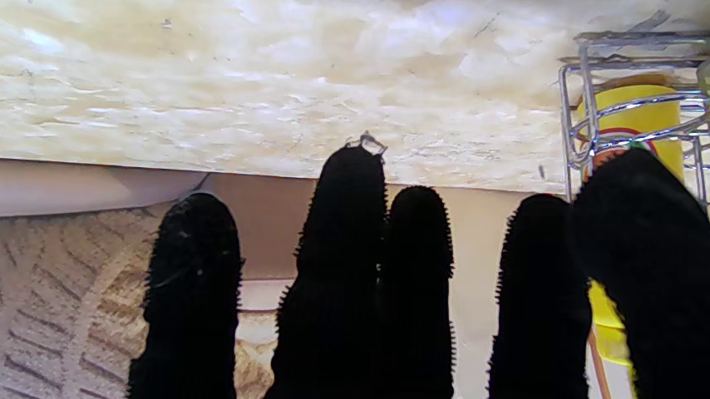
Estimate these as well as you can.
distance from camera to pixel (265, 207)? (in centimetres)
About 39.0 cm.

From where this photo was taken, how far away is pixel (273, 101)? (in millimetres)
I'd estimate 250 mm.

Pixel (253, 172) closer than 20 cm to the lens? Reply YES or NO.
NO

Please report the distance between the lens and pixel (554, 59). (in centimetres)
Close to 19.7 cm.

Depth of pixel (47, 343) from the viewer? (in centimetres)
31.8 cm.

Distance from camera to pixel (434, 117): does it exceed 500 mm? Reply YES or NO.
NO

